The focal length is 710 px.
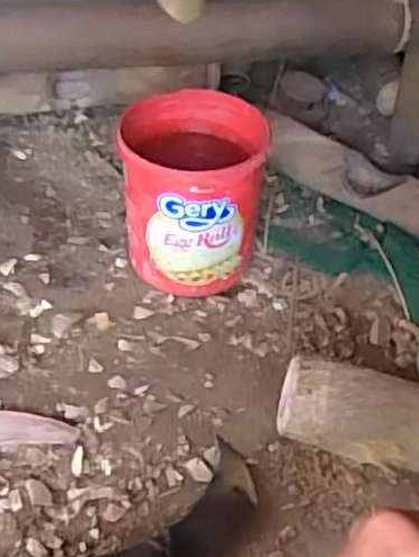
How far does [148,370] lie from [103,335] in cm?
5.9

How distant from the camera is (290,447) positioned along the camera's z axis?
59.9 cm

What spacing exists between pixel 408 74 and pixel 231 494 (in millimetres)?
586

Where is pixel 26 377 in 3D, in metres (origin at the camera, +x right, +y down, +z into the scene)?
(-0.164, 0.089, 0.635)

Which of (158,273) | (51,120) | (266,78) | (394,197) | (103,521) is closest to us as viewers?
(103,521)

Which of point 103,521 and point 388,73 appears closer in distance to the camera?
point 103,521

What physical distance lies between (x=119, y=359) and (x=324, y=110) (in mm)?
484

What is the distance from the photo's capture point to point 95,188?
32.24 inches

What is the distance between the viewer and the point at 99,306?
0.690 meters

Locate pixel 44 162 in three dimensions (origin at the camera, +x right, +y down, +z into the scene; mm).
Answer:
(-195, -137, 837)

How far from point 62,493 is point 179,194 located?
266 millimetres

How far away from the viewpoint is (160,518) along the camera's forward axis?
0.547 m

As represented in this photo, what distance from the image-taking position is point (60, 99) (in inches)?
35.35

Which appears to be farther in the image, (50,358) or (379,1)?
(379,1)

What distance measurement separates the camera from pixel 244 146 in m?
0.708

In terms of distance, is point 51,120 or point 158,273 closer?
point 158,273

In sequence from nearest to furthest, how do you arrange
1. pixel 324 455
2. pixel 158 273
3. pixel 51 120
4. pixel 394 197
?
pixel 324 455
pixel 158 273
pixel 394 197
pixel 51 120

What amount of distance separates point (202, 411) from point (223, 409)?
1.9 centimetres

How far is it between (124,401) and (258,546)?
16.8cm

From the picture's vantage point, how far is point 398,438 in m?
0.550

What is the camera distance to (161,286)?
707 mm

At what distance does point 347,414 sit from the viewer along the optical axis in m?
0.554

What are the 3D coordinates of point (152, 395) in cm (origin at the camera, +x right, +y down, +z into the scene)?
(-5.0, 10.3, 62.5)
